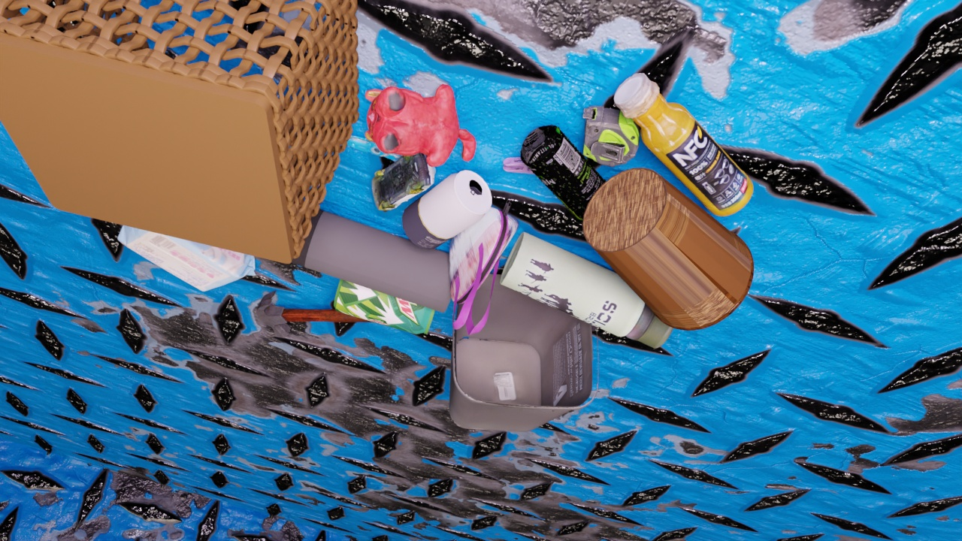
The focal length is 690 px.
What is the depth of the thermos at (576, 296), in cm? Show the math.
Edge pixels: (508, 256), (672, 329)
Actual span across the line of sight ≈ 23.7 cm
Apparent span = √((672 - 508)² + (329 - 256)²) = 180 px
Distance = focal length · actual span / apparent span = 690 · 23.7 / 180 = 90.8 cm
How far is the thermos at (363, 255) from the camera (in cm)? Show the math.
Edge pixels: (305, 240), (449, 287)
Actual span across the line of sight ≈ 21.0 cm
Apparent span = √((449 - 305)² + (287 - 240)²) = 151 px
Distance = focal length · actual span / apparent span = 690 · 21.0 / 151 = 96.0 cm
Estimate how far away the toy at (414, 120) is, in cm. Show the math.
Edge pixels: (365, 137), (474, 137)
Actual span across the line of sight ≈ 11.9 cm
Apparent span = 474 - 365 = 109 px
Distance = focal length · actual span / apparent span = 690 · 11.9 / 109 = 75.3 cm
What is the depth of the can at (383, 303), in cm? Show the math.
Edge pixels: (335, 294), (430, 325)
Actual span across the line of sight ≈ 15.0 cm
Apparent span = √((430 - 335)² + (325 - 294)²) = 100 px
Distance = focal length · actual span / apparent span = 690 · 15.0 / 100 = 103.5 cm
